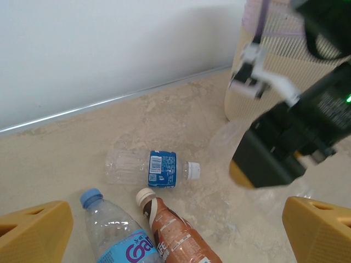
How far away does the orange-brown bottle near [175, 238] sit from the point where this was shot (inches)? Reply in plain English.
The range from the camera to the orange-brown bottle near [175, 238] is 10.8 in.
What's the camera's distance to the blue-capped bottle near [112, 235] (inches)? Reply in plain English.
The blue-capped bottle near [112, 235] has a depth from the camera of 11.0 in.
In this picture, how far from the camera is the surface at [312, 220] (inches)? Reply in plain English.
The range from the camera to the surface at [312, 220] is 2.9 in.
What's the z-distance of the surface at [26, 235] from the camera (inches)? Reply in plain English.
The camera's distance to the surface at [26, 235] comes out to 2.7 in.
The surface at [81, 86]: more than 10 in from the lens or not? Write 1 for yes and 0 for no.
1
How far off is the surface at [107, 109] from whoever took this picture (inches)? Reply in plain English.
Measured from the camera, the surface at [107, 109] is 21.3 in away.
How far back from the lens is the surface at [332, 154] (inches)? Reply in plain English.
The surface at [332, 154] sits 7.4 in from the camera.
Can you tell me whether the surface at [217, 37] or the surface at [171, 131] is closer to the camera? Reply in plain English.
In this photo, of the surface at [217, 37] and the surface at [171, 131], the one closer to the camera is the surface at [171, 131].
